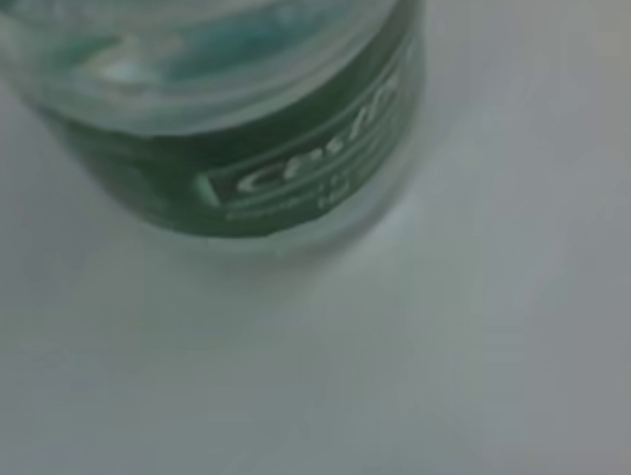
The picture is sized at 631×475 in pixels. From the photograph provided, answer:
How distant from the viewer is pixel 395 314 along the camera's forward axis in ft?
0.725

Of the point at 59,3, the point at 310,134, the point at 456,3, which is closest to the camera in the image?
the point at 59,3

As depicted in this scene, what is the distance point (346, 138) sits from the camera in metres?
0.171

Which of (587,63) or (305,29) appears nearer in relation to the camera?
(305,29)

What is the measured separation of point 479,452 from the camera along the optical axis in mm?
214

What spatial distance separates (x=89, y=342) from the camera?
223 millimetres

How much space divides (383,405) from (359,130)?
0.205ft

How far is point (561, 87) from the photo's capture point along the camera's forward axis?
0.229 meters

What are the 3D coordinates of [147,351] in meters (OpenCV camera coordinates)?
(-0.029, 0.020, 0.222)

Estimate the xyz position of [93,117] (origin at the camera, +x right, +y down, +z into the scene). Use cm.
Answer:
(-2.5, -1.4, 14.5)

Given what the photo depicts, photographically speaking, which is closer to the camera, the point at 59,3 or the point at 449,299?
the point at 59,3

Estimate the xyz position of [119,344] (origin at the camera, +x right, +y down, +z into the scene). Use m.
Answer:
(-0.034, 0.019, 0.223)

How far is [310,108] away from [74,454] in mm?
93

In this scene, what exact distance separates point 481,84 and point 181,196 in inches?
3.08

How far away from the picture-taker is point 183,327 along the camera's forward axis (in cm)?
22.3

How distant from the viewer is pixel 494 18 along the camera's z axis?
234 mm

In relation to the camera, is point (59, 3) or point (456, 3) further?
point (456, 3)

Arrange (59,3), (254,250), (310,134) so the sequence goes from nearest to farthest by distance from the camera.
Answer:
(59,3)
(310,134)
(254,250)

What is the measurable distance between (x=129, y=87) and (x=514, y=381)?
0.104 metres

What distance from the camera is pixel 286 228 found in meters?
0.194

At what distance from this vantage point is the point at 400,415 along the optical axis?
0.217 meters

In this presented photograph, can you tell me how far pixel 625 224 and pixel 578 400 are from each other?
0.031 meters

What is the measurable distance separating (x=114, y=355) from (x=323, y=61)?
95mm
